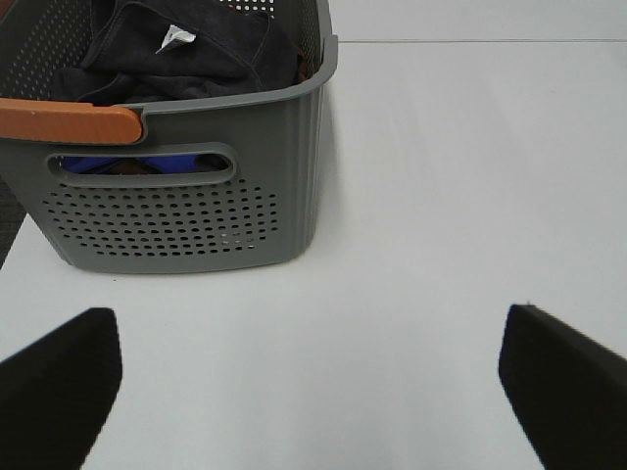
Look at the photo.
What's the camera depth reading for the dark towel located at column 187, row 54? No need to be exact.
The camera is 46 centimetres from the dark towel located at column 187, row 54.

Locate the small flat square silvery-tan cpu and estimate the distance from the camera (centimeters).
The camera can't see the small flat square silvery-tan cpu from here.

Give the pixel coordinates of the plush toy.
I can't answer that: there isn't a plush toy in the photo.

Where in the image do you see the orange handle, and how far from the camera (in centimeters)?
column 69, row 121, 28 centimetres

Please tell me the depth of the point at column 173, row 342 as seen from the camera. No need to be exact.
39 centimetres, roughly.

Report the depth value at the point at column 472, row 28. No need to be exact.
Approximately 72 centimetres.

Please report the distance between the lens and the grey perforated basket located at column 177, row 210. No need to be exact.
36 centimetres.

